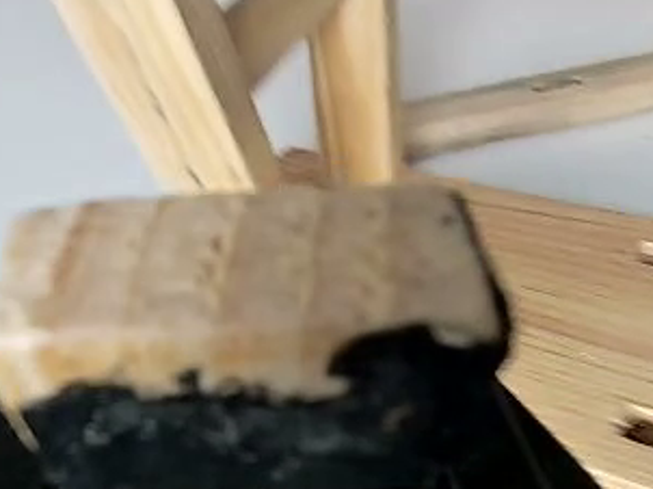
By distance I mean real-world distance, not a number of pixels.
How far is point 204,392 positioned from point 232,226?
14 mm

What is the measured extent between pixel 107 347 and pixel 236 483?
18 millimetres

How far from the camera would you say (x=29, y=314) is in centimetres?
4.7

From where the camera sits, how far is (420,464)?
0.188 ft

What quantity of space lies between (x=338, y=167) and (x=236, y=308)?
10.48 inches

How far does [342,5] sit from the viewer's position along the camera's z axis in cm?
27.7

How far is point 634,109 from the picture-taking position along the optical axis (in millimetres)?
365

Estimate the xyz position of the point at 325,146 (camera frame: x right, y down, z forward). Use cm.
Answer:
(-0.1, -4.6, 30.9)

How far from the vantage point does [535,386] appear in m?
0.23

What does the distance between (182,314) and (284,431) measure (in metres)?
0.01

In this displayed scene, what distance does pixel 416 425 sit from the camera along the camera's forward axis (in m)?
0.05

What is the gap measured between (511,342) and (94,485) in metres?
0.04

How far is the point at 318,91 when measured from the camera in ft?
0.98

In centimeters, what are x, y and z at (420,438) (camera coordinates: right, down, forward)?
(0.8, 1.6, 5.5)

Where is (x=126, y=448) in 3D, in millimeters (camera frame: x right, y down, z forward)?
(-16, 17, 52)

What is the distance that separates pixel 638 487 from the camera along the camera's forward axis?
0.20 meters

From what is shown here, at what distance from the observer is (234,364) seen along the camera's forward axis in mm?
48
